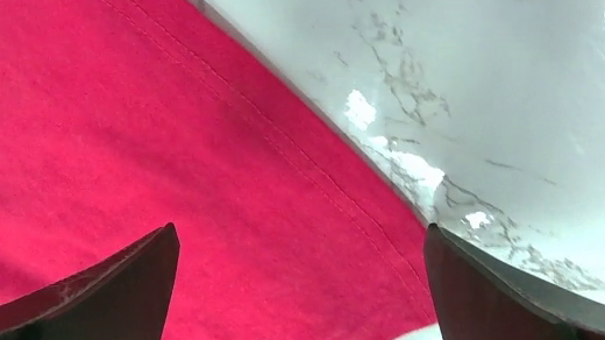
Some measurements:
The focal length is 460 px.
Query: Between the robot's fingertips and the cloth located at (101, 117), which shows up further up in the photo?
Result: The cloth located at (101, 117) is further up in the photo.
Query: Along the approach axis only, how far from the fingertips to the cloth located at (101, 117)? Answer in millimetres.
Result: Looks like 57 millimetres.
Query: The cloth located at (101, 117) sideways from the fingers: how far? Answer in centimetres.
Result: From here, 8.0 centimetres to the left.
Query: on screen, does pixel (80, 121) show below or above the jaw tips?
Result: Pixel (80, 121) appears above the jaw tips in the frame.
